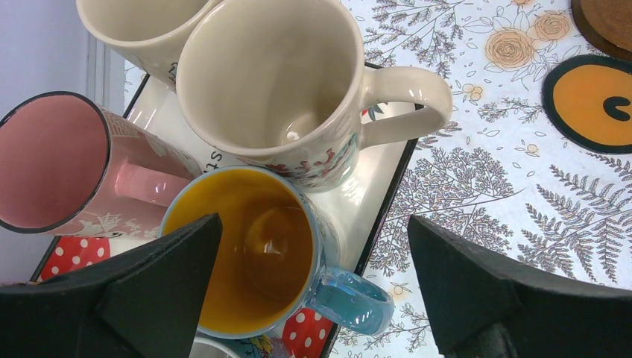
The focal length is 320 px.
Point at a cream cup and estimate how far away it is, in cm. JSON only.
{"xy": [276, 74], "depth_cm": 21.8}
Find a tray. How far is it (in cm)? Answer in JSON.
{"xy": [361, 201], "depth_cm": 26.5}
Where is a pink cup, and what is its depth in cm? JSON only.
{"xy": [52, 164], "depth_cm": 21.3}
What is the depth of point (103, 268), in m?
0.083
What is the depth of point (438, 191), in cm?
26.1
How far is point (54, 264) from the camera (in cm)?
28.7
